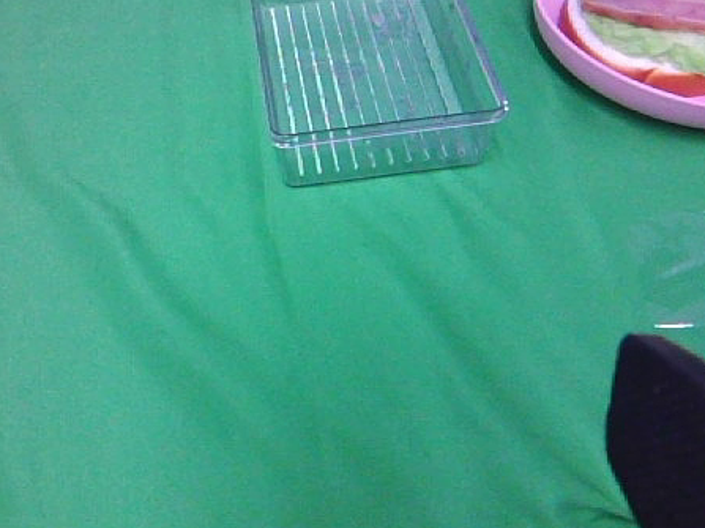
### What's the range from the camera to pixel (649, 44)?
0.487m

### which one is more distant pixel (582, 320) or pixel (281, 125)
pixel (281, 125)

### How far back from the lens is pixel (300, 155)?
0.433m

### Say the depth of pixel (73, 19).
0.535m

### Distance of pixel (649, 44) relative to pixel (582, 320)?
0.193m

### distance from camera to pixel (147, 385)?
0.383m

